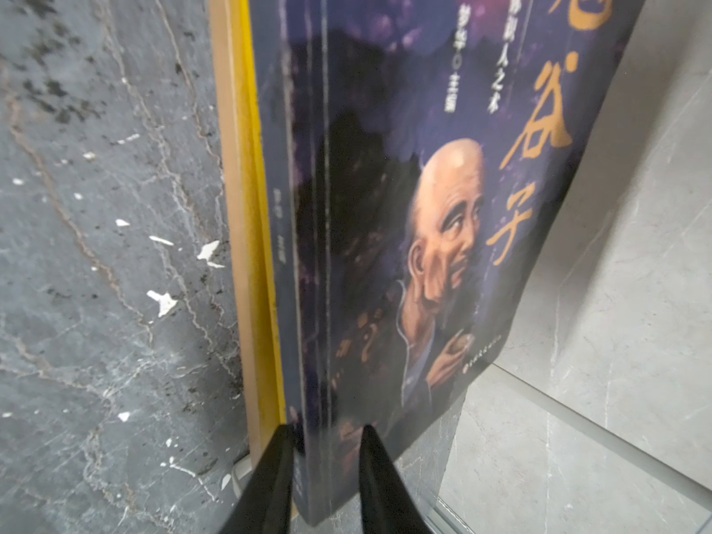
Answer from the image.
> What's the straight-line gap from fingertip to the book at 422,110 in m?
0.09 m
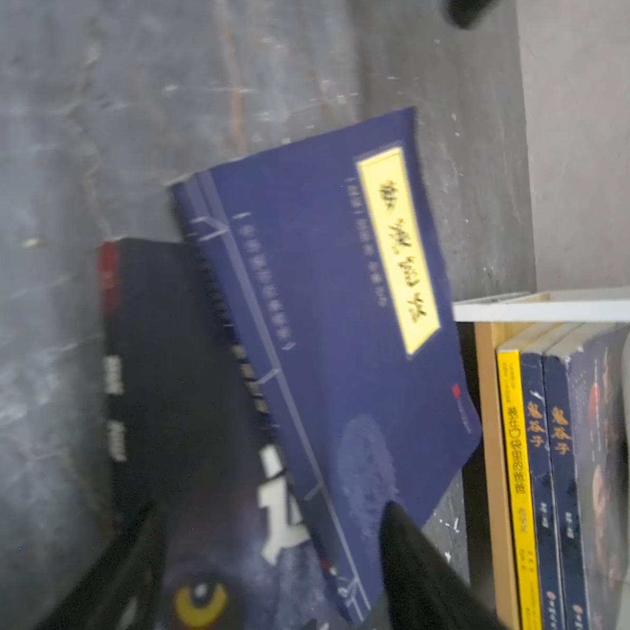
> What's the straight-line gap from fingertip to the yellow label at 381,169 in m?
0.14 m
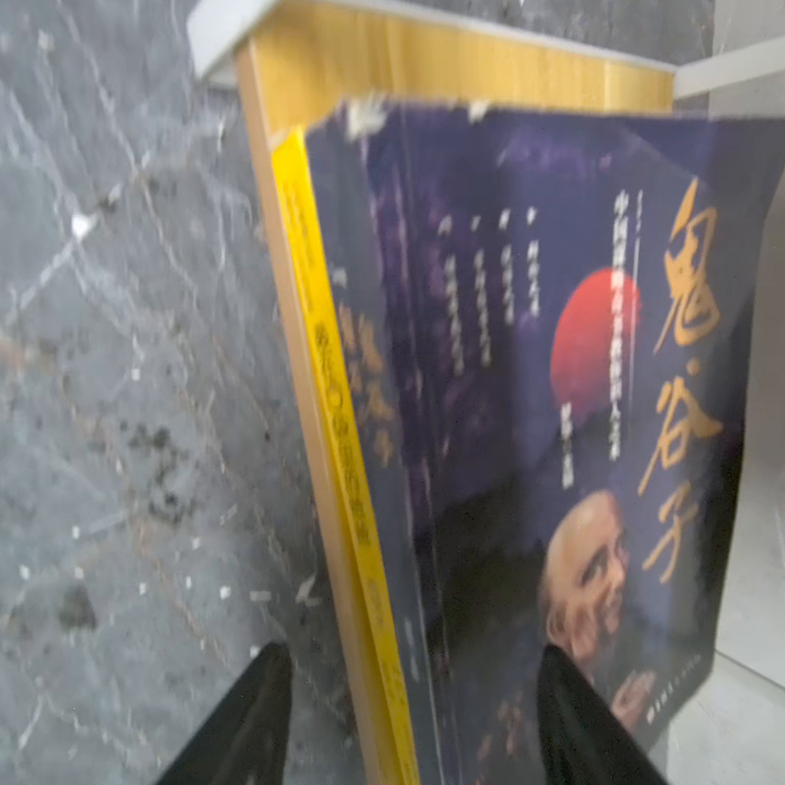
> What's the straight-line gap from fingertip to the yellow label in m?
0.10 m
